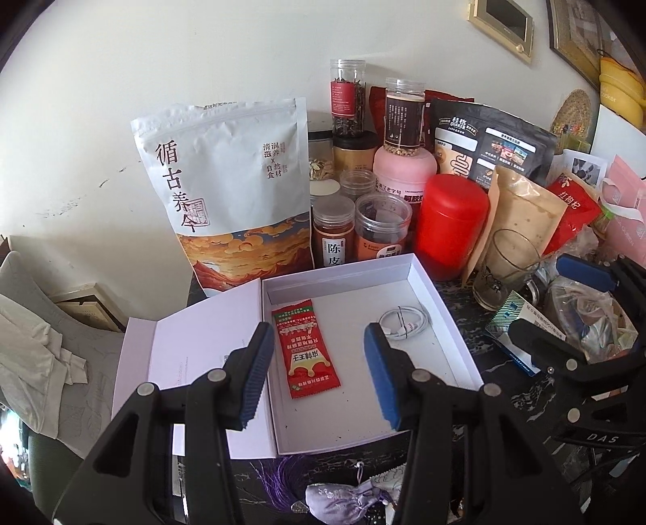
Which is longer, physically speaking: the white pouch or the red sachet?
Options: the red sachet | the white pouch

the white pouch

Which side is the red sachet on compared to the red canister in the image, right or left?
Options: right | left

left

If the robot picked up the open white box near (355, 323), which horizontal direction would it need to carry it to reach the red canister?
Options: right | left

right

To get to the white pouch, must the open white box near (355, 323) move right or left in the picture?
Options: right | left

left

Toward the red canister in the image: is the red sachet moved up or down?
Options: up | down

up

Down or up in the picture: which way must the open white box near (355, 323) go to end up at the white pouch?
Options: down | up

up

